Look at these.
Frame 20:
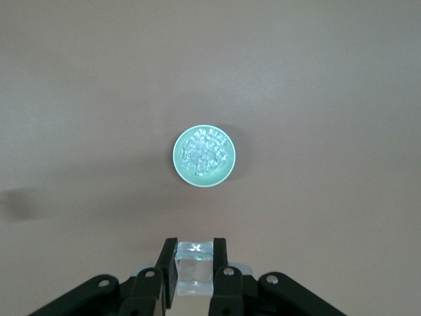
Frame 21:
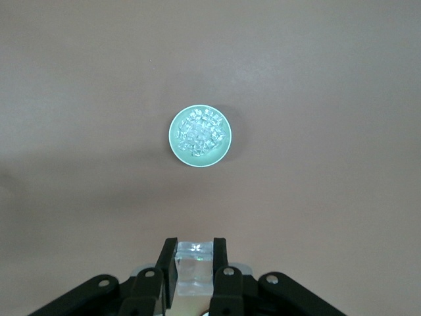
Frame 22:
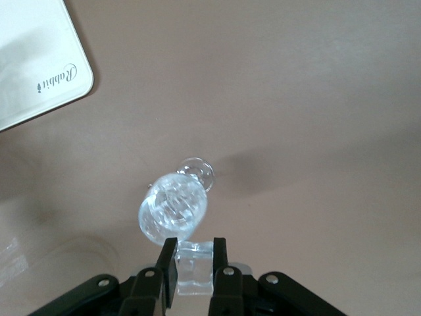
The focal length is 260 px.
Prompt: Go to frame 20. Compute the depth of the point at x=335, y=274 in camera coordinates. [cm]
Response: Roughly 64.7 cm

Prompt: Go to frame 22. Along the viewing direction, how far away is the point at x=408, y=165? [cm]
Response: Roughly 42.6 cm

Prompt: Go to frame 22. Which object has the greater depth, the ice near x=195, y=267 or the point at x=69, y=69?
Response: The point at x=69, y=69

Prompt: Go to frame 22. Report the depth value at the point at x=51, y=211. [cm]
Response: Roughly 50.6 cm

